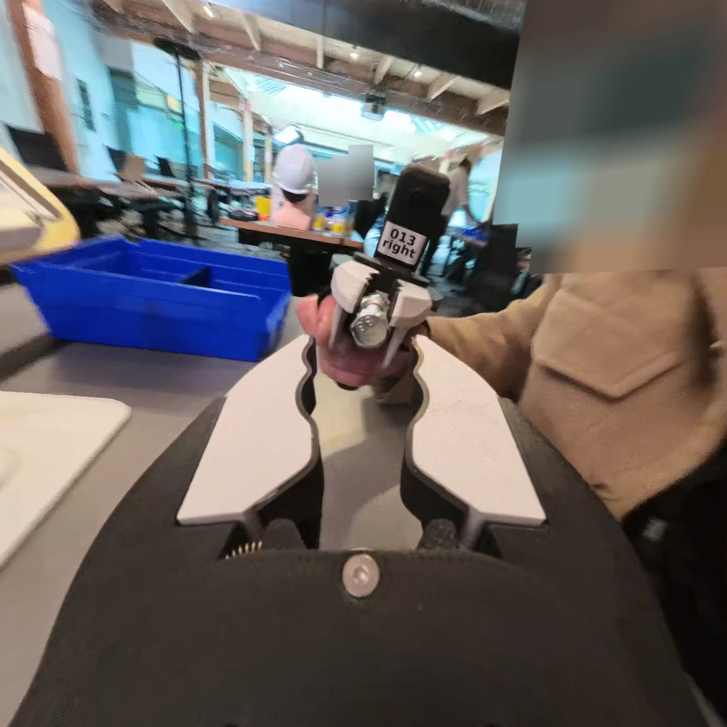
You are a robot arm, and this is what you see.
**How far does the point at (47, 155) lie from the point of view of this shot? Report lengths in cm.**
roughly 274.8 cm

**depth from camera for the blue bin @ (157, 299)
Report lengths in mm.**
roughly 372 mm

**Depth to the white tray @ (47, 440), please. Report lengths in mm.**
roughly 264 mm

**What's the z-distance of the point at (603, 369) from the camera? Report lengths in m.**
roughly 0.265 m

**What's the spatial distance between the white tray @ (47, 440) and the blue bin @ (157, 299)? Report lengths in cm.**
roughly 18.3 cm

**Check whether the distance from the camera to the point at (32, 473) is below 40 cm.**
yes

